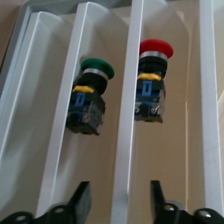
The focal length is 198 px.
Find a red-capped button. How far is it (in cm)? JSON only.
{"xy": [154, 49], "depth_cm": 19.1}
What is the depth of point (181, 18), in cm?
23.0
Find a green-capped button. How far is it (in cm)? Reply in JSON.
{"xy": [97, 71], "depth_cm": 20.5}
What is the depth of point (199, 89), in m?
0.166
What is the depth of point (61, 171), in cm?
18.1
